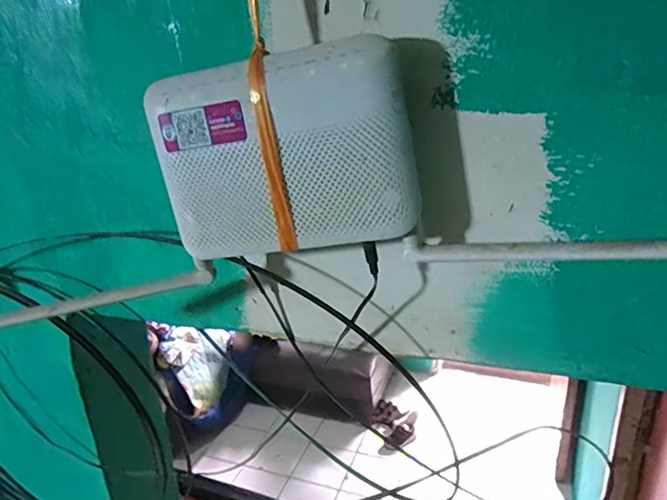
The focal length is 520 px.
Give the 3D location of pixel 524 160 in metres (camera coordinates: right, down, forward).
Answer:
(0.118, -0.055, 0.322)

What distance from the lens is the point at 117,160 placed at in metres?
0.44

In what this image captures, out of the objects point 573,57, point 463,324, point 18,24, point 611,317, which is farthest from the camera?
point 18,24

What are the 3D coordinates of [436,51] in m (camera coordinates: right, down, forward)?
(0.063, -0.120, 0.317)

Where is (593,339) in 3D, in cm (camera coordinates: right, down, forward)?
(17.6, 6.0, 35.0)

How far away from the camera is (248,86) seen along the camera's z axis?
0.32 meters

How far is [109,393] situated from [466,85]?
1.529 feet

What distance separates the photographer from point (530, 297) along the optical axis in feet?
1.15

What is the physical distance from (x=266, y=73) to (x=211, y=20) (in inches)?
3.48

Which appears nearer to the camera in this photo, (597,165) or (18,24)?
(597,165)

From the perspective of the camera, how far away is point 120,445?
573mm

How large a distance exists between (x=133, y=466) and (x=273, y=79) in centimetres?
46.9

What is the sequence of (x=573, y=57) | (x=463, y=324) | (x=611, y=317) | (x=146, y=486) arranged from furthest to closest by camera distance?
(x=146, y=486)
(x=463, y=324)
(x=611, y=317)
(x=573, y=57)

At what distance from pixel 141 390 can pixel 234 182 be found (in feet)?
1.10

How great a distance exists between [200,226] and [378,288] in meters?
0.14

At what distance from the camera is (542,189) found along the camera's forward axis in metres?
0.33

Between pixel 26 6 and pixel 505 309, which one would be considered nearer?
pixel 505 309

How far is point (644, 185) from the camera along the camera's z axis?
30.4 centimetres

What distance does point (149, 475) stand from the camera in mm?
585

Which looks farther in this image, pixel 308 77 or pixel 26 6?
pixel 26 6

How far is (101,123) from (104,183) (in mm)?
54

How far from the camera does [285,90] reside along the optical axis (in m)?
0.32

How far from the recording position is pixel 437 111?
32.8cm
